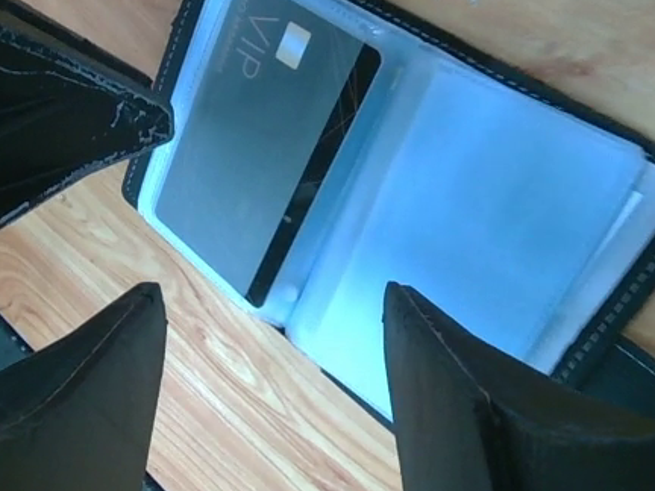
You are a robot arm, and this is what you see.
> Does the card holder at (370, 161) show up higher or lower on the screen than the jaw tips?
higher
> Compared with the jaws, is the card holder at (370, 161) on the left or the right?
right
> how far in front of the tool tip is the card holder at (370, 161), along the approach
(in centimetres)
4.2 centimetres
